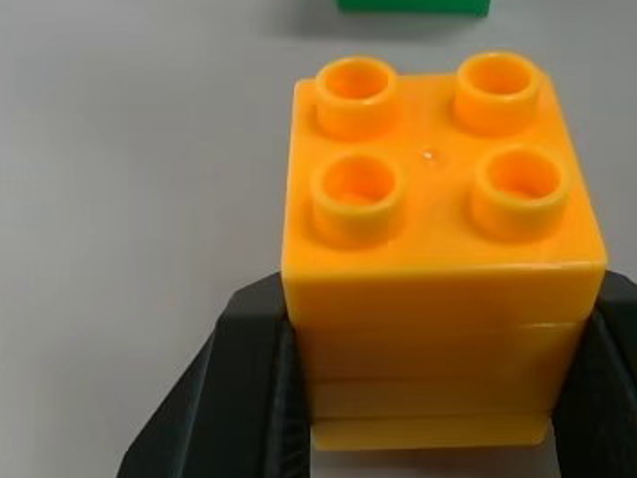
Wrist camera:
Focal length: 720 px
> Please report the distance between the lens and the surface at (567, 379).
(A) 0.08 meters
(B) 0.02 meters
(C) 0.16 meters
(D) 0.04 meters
A
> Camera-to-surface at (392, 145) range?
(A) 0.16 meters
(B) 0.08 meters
B
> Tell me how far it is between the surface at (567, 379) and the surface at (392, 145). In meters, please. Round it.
0.03 meters
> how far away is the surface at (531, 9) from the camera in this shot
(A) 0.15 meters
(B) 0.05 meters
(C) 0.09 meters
A
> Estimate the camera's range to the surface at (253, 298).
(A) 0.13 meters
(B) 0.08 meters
B
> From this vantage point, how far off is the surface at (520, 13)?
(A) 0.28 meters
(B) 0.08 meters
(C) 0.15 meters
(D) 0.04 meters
C
